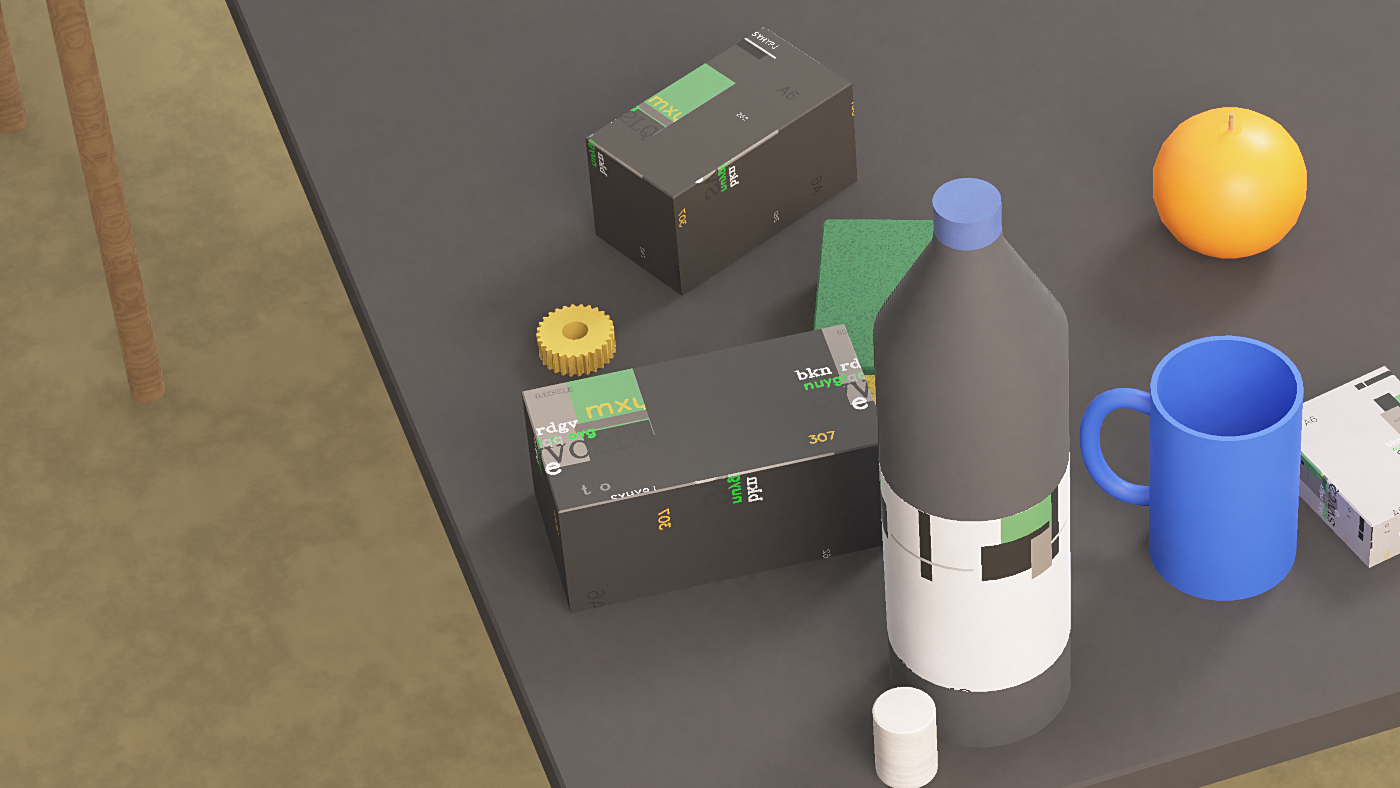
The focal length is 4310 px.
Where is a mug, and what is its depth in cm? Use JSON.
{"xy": [1214, 465], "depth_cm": 206.1}
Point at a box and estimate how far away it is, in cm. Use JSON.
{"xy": [722, 160], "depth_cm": 227.9}
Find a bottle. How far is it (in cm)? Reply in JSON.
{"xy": [975, 478], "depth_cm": 193.9}
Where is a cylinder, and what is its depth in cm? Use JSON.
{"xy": [905, 737], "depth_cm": 202.2}
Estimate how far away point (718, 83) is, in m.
2.325
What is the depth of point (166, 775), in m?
3.202
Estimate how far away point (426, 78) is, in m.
2.456
